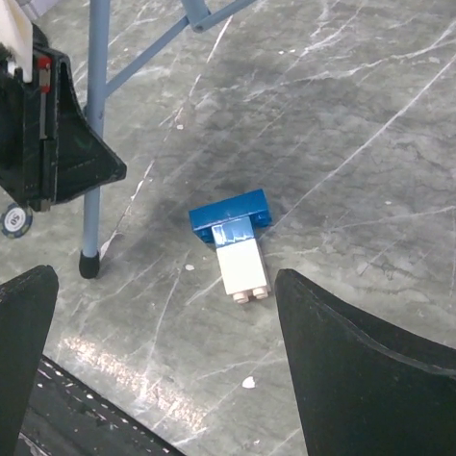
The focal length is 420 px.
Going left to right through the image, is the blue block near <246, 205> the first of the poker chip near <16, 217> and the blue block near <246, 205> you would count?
No.
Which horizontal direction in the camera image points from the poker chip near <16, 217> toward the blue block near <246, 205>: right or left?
Right.
